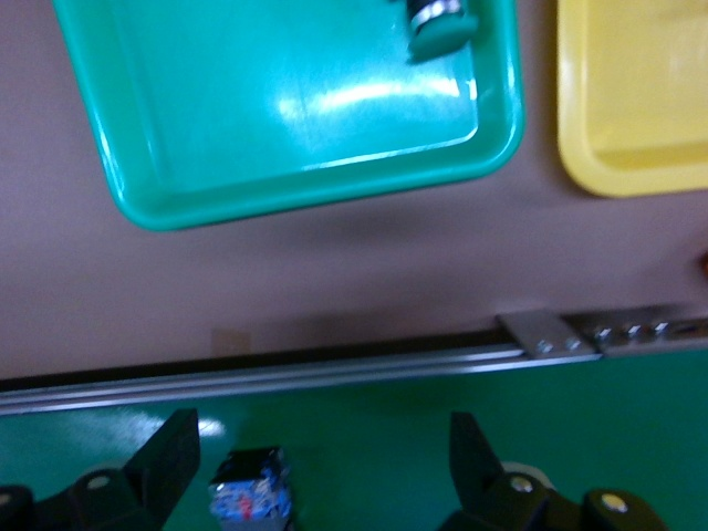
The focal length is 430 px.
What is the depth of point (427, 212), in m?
0.28
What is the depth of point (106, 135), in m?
0.26
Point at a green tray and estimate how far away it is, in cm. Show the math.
Position in the image: (232, 110)
Opposite edges: (89, 115), (522, 115)
Span in pixels = 522 − 89 = 433 px
True span ≈ 25.3 cm
Distance = focal length × true span ÷ span in pixels = 430 × 25.3 ÷ 433 = 25.1 cm
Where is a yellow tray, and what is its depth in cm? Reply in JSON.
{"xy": [633, 55], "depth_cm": 24.5}
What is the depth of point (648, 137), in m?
0.26
